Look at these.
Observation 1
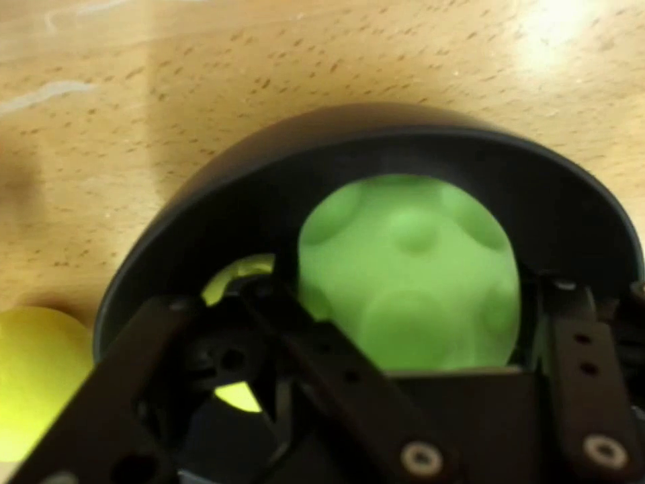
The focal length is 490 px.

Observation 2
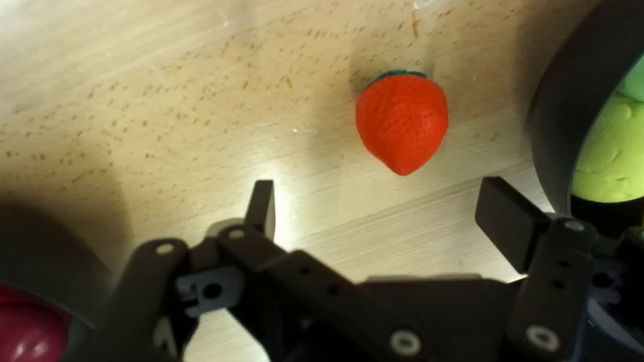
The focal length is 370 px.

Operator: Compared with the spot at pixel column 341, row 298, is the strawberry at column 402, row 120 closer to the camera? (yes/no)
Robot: No.
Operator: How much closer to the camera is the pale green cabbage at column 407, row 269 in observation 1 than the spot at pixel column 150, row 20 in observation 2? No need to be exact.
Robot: 4 centimetres.
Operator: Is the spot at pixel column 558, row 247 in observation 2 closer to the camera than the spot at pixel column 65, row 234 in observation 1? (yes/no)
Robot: Yes.
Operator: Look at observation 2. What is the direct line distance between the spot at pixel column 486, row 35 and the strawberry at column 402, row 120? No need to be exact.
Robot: 7 centimetres.
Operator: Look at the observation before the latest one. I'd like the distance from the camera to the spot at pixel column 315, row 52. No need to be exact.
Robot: 17 centimetres.
